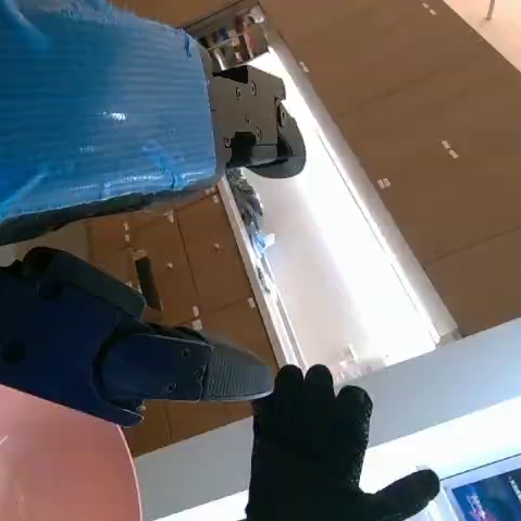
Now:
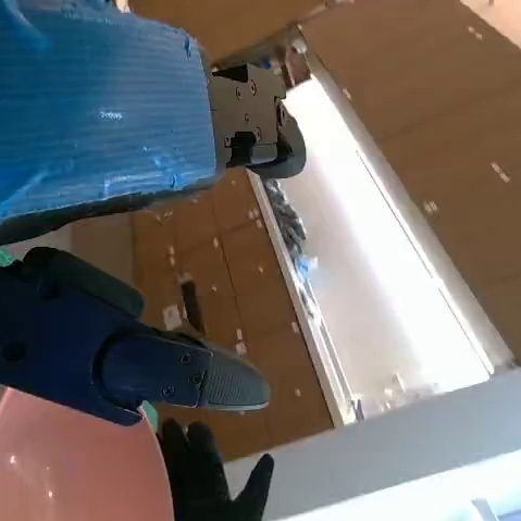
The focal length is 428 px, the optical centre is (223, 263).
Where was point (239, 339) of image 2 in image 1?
[196, 316]
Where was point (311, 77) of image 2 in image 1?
[269, 50]
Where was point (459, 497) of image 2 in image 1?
[406, 463]
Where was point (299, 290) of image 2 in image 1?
[256, 266]
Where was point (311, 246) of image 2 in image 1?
[268, 222]
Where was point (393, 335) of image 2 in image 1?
[347, 309]
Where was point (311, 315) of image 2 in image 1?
[267, 291]
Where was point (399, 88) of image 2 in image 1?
[355, 63]
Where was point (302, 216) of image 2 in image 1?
[259, 192]
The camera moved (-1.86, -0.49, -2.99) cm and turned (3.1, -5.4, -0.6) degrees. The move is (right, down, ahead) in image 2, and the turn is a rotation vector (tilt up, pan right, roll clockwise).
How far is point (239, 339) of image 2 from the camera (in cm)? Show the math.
In image 1: (196, 316)
Lens distortion: small
With the camera's turn undone = (196, 316) rotated by (-3.1, 5.4, 0.6) degrees = (236, 340)
Parallax in x = 236 - 239 = -3 px, too small to triangulate
Depth ~ 193.8 cm
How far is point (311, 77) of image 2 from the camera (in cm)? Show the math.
In image 1: (269, 50)
Lens distortion: small
With the camera's turn undone = (269, 50) rotated by (-3.1, 5.4, 0.6) degrees = (311, 76)
Parallax in y = 76 - 77 = -1 px, too small to triangulate
Depth ~ 315.1 cm
